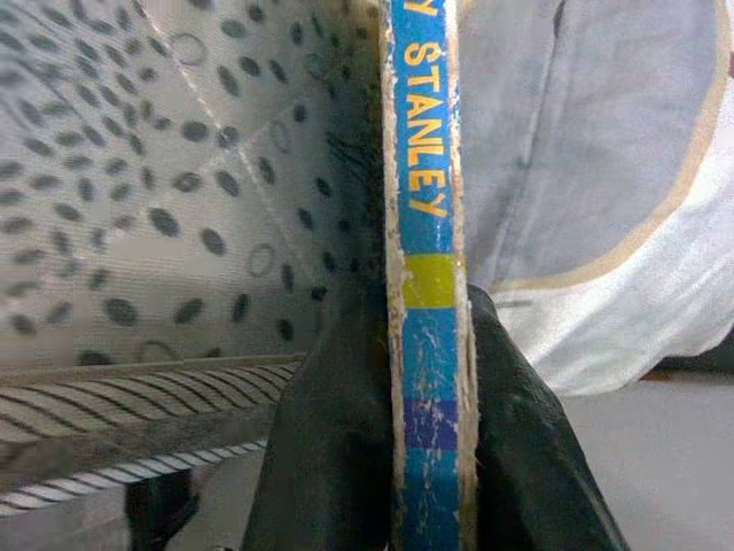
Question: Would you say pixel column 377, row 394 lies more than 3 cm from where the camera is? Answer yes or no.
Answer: Yes.

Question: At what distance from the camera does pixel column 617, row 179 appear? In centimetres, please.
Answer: Approximately 18.1 cm.

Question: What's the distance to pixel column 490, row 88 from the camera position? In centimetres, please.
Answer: About 21.0 cm from the camera.

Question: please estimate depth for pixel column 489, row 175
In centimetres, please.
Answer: Roughly 20.6 cm from the viewpoint.

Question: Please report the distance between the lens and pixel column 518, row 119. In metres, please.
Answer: Roughly 0.202 m from the viewpoint.

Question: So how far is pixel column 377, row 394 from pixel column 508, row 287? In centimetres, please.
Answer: Estimated: 15.0 cm.

